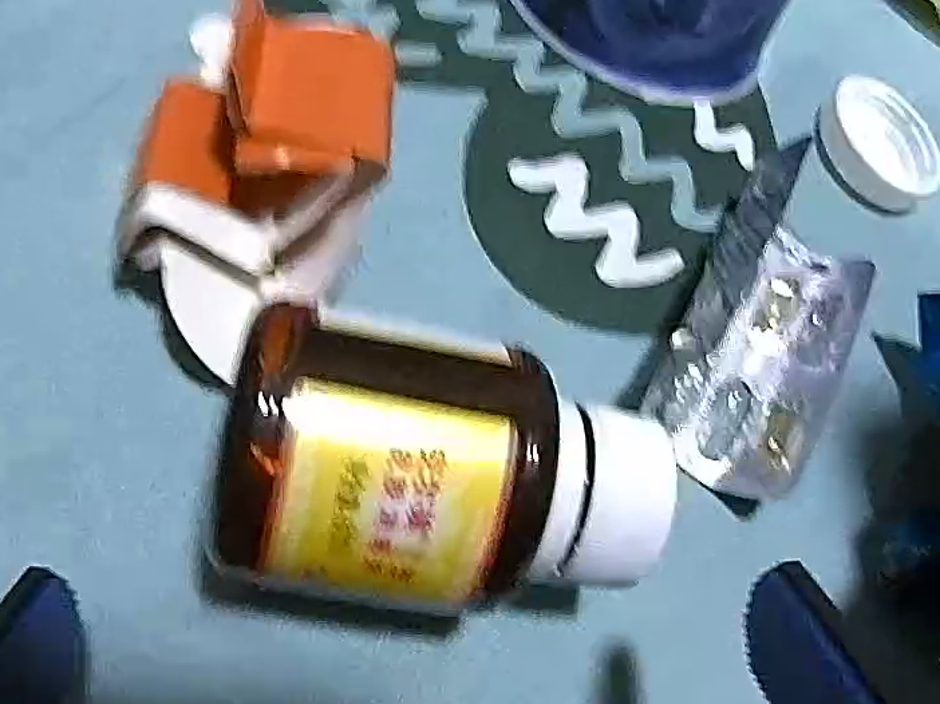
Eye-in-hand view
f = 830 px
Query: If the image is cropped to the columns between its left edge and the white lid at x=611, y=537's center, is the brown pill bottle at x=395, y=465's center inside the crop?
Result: Yes
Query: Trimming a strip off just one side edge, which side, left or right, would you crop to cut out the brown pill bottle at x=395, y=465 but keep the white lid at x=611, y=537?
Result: Left
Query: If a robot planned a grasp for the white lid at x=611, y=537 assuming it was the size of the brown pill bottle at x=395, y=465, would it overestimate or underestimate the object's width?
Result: Overestimate
